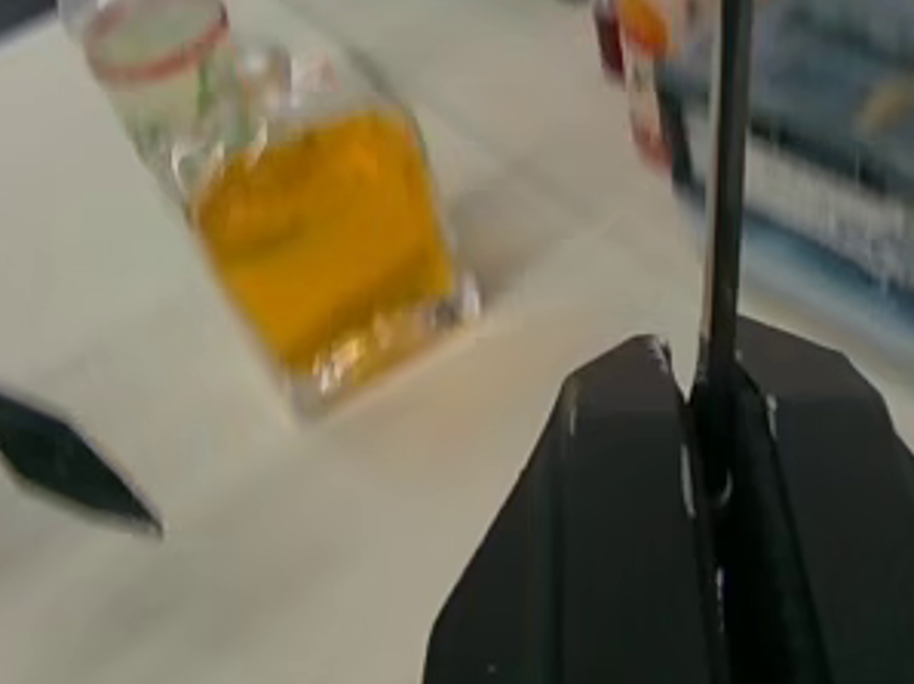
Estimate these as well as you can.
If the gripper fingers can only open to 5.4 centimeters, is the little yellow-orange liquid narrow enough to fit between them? no
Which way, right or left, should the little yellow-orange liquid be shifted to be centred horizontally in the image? right
